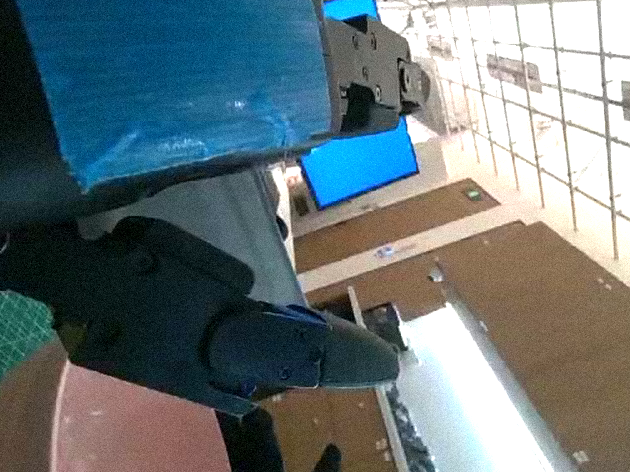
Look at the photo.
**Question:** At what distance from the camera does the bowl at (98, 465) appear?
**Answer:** Approx. 1.1 feet

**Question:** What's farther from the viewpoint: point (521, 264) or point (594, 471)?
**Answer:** Point (521, 264)

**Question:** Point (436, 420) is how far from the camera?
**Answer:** Approx. 9.0 feet

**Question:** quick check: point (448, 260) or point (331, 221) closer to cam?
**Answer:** Point (448, 260)

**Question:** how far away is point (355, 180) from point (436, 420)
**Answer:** Approx. 5.8 feet

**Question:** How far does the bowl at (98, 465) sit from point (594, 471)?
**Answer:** Approx. 8.0 feet

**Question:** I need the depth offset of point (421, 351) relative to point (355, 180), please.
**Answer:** Approx. 5.4 feet

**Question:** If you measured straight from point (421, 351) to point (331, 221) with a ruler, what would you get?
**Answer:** Approx. 7.7 feet

